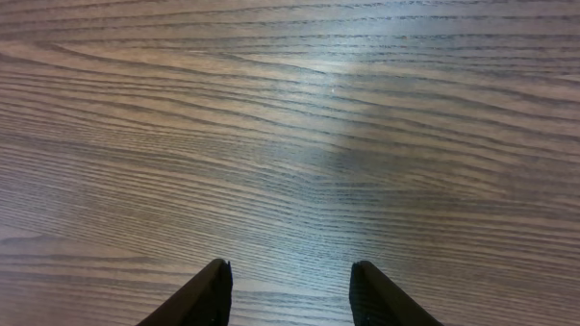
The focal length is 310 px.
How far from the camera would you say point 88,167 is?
246mm

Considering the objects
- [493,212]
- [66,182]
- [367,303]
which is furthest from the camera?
[66,182]

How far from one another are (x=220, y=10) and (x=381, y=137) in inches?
4.96

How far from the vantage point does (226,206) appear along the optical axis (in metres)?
0.227

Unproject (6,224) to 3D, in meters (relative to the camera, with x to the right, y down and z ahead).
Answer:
(-0.263, 0.057, 0.286)

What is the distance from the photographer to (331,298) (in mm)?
228

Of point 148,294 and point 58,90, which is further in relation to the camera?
point 148,294

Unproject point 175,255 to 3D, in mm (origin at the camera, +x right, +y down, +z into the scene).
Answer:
(-92, 74, 250)

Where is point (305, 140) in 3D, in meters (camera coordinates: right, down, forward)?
(0.010, -0.014, 0.201)

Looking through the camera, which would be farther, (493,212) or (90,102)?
(90,102)

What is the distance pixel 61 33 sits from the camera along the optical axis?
0.220 metres

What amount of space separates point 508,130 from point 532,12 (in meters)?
0.060

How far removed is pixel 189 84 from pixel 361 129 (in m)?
0.116

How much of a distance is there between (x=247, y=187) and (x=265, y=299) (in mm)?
93

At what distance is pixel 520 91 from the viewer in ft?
0.547

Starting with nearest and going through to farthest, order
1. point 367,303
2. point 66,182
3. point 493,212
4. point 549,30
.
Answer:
1. point 367,303
2. point 549,30
3. point 493,212
4. point 66,182

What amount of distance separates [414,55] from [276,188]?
118 mm

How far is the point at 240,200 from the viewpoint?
223mm

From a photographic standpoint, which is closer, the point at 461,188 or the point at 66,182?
the point at 461,188

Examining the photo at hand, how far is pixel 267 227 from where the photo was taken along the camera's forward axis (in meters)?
0.224

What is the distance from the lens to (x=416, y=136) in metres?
0.185

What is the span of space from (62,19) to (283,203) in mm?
202

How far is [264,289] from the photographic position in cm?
24.0
